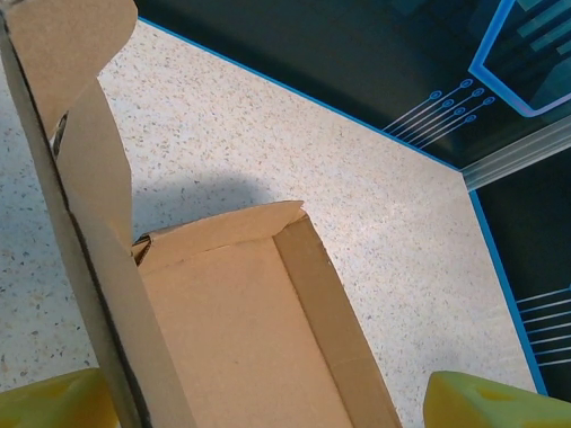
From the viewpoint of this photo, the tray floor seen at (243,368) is 33.7 centimetres away.
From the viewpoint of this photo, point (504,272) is 82.2 centimetres away.
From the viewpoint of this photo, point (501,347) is 66.9 centimetres away.
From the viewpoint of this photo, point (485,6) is 51.7 centimetres away.
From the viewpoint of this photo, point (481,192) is 88.4 centimetres away.
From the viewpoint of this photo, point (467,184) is 87.2 centimetres away.
